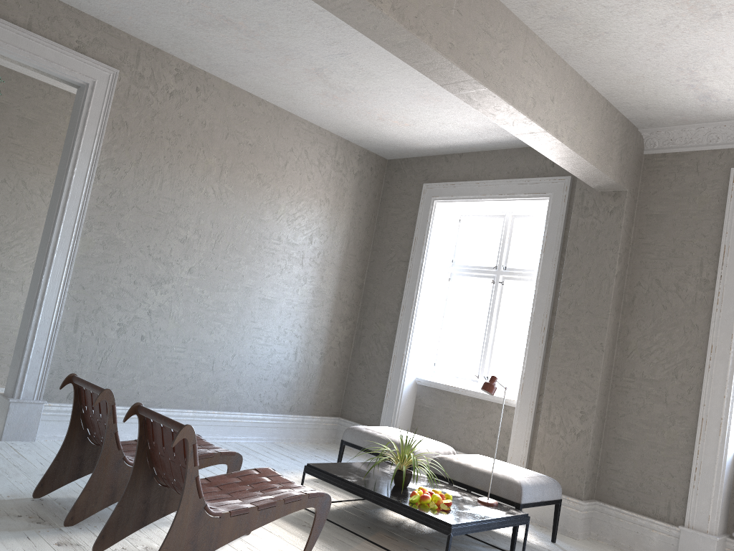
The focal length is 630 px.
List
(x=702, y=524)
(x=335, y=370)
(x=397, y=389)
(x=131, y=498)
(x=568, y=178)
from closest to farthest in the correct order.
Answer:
(x=131, y=498), (x=702, y=524), (x=568, y=178), (x=397, y=389), (x=335, y=370)

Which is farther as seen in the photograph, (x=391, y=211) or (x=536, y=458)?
(x=391, y=211)

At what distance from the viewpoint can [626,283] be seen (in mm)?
5214

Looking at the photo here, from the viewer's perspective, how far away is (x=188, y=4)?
4.49 m

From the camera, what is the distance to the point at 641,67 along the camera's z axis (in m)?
4.20

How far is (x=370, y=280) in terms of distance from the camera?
7229mm

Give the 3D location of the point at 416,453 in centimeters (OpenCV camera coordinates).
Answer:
(18, 139, 499)

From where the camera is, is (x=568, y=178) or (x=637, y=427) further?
(x=568, y=178)

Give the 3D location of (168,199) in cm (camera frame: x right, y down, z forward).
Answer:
(-197, -66, 552)

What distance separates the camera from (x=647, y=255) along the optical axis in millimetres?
5139

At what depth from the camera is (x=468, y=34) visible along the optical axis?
3535 mm

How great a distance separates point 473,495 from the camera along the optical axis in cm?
437

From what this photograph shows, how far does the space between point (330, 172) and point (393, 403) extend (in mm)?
2539

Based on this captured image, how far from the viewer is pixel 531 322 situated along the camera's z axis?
571cm

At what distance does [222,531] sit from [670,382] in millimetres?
3474

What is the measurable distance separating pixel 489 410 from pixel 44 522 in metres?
3.92

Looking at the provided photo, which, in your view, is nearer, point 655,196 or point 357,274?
point 655,196

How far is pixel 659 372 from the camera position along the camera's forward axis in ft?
16.1

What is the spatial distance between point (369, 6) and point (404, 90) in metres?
2.32

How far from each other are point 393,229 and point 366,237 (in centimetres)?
33

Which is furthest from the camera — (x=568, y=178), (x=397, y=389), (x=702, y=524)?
(x=397, y=389)

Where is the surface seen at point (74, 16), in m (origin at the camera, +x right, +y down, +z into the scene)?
(-2.46, -1.99, 4.89)

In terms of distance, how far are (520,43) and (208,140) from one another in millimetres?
3090
